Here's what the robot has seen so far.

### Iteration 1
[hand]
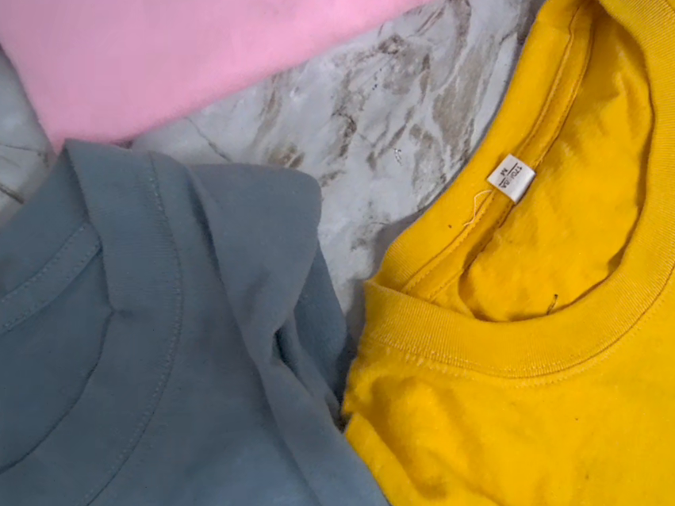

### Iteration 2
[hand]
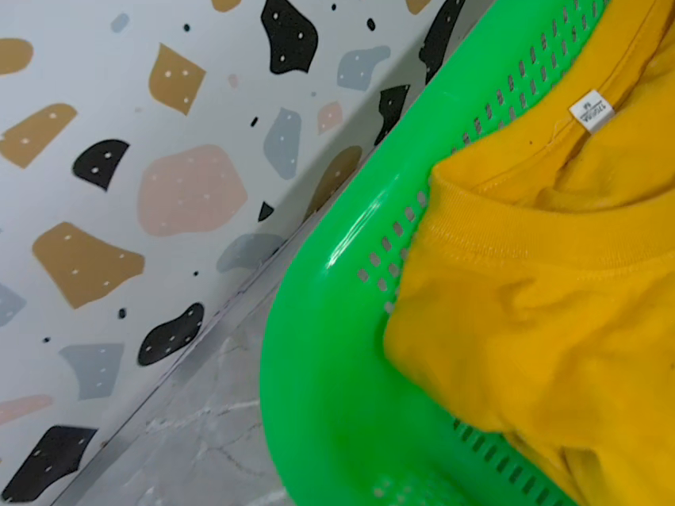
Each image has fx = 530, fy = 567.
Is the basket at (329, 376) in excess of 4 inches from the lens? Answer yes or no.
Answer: Yes.
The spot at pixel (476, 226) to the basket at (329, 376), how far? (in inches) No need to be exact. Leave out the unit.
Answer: 3
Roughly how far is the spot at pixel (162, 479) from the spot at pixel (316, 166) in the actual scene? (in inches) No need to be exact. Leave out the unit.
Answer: 7
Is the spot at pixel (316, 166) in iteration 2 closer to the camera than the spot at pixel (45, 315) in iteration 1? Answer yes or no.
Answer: No.
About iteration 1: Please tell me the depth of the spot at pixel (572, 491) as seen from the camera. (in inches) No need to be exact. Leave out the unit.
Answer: 7
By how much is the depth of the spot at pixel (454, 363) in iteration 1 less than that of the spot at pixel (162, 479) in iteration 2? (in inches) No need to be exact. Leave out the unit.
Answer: 4
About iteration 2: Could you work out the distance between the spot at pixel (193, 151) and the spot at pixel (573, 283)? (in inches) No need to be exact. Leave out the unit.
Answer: 8
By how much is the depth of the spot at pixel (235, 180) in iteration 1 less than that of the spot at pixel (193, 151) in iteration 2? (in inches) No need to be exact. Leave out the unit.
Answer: 4
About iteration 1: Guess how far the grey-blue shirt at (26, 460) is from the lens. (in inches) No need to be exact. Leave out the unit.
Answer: 7
